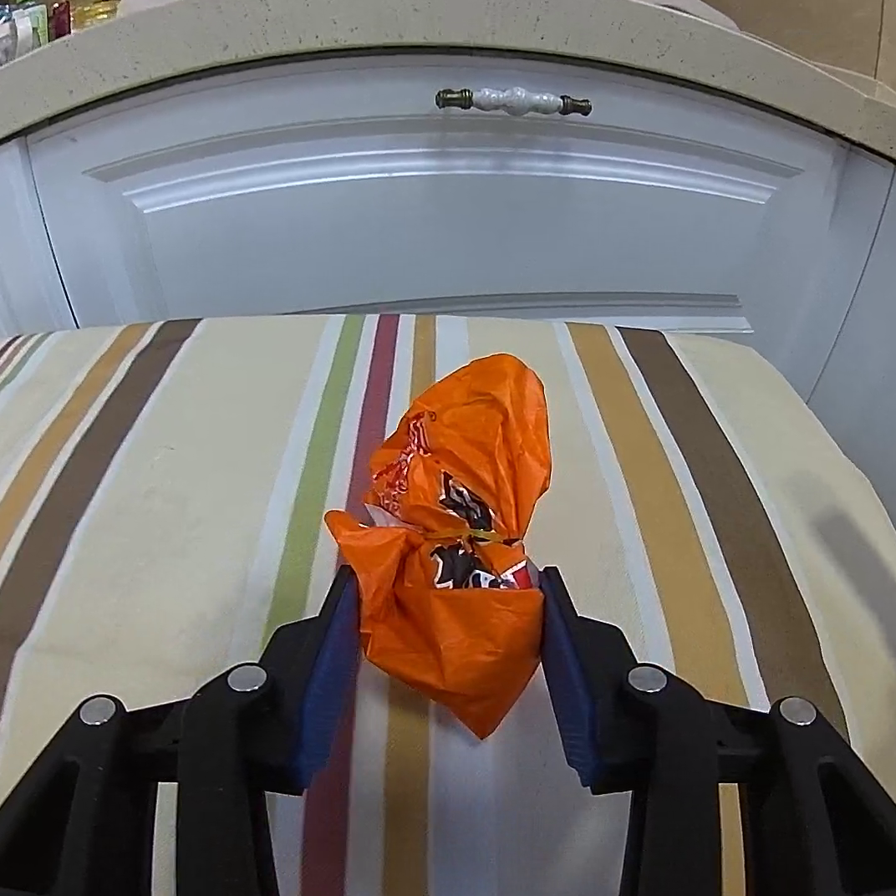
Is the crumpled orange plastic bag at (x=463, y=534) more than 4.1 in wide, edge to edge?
no
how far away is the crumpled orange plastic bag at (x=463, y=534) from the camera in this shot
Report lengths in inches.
4.6 in
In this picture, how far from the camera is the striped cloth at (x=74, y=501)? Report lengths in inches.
7.2 in
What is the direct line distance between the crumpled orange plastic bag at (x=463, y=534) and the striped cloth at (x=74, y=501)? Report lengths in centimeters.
18.1 cm
